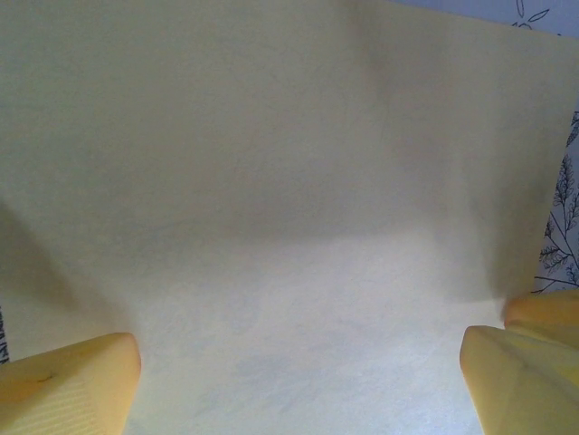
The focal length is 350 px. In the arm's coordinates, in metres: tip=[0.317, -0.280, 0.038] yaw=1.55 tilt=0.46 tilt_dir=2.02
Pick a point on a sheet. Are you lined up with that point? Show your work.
Sheet: at (272, 181)
Where the gripper would land: (272, 311)
Gap right in the image ≈ 0.001 m
Gap up in the image ≈ 0.042 m
Image right, in the arm's axes = (cos(yaw), sin(yaw)) = (cos(1.55), sin(1.55)) = (0.021, 1.000)
Image up, in the arm's axes = (-sin(yaw), cos(yaw)) = (-1.000, 0.021)
Move = gap right × image right + gap up × image up = 0.001 × (0.021, 1.000) + 0.042 × (-1.000, 0.021) = (-0.042, 0.002) m
Goal = tip + move = (0.317, -0.280) + (-0.042, 0.002) = (0.275, -0.278) m
Distance to move = √((-0.042)² + 0.002²) = 0.042 m
Lined up (within 0.02 m)? 0.042 ≥ 0.02, so no
